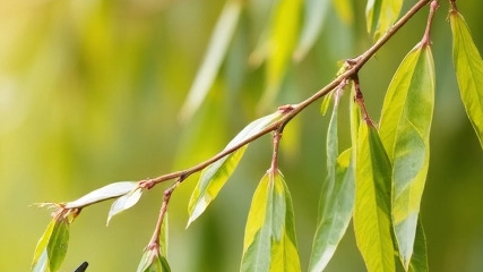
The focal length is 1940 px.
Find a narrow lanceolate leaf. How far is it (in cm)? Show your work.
Location: (408, 139)
Edge pixels: (403, 261), (416, 45)
Apparent size = sqrt((416 - 403)^2 + (261 - 45)^2) = 216 px
Physical size: about 8.8 cm
Depth = focal length * physical size / apparent size = 1940 * 8.8 / 216 = 79.0 cm
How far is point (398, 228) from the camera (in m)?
0.78
